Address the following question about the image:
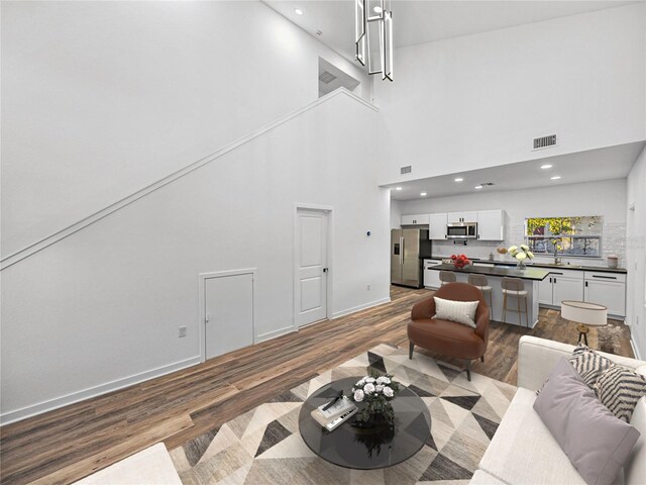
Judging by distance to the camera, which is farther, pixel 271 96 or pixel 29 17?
pixel 271 96

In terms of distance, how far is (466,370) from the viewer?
2.96m

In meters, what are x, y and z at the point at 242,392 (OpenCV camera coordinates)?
(-0.83, 1.54, 2.71)

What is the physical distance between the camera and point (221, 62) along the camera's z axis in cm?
378

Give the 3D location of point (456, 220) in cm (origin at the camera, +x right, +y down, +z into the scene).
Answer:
(360, -58, 709)

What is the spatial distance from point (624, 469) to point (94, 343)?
4.05 metres

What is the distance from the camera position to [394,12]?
4469mm

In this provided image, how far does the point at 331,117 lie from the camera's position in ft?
16.4

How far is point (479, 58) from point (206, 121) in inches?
180

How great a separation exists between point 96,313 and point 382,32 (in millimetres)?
3930

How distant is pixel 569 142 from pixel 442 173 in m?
1.75

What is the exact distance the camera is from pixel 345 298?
526 cm

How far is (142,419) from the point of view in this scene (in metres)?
2.35

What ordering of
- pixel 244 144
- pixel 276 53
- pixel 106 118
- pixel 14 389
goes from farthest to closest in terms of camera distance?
pixel 276 53, pixel 244 144, pixel 106 118, pixel 14 389

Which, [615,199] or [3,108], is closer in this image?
[3,108]

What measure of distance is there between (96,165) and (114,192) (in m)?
0.31

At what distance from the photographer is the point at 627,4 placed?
10.7ft

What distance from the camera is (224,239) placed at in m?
3.62

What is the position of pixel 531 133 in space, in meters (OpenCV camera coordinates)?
(3.14, -1.63, 3.97)

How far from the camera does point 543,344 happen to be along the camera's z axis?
2080 millimetres

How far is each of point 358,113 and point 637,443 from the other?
18.6ft

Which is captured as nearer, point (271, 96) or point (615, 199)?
point (271, 96)

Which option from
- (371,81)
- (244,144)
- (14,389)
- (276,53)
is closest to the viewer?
(14,389)
